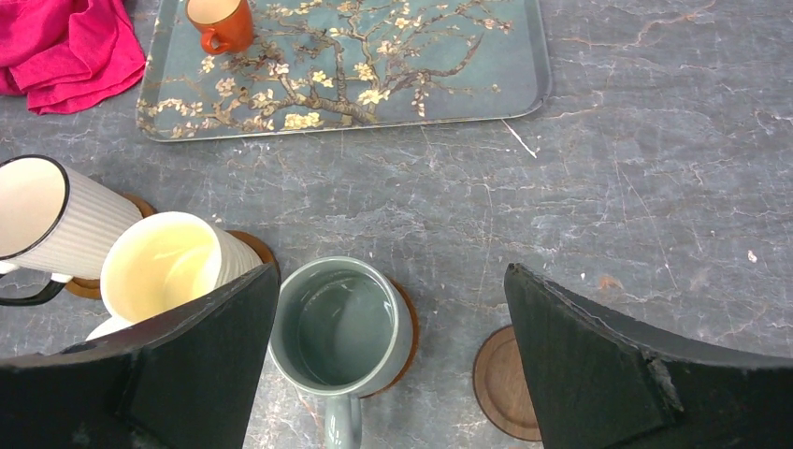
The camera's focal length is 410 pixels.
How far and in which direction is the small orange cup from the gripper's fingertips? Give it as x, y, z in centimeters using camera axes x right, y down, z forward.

-17.6, -23.1, 26.5

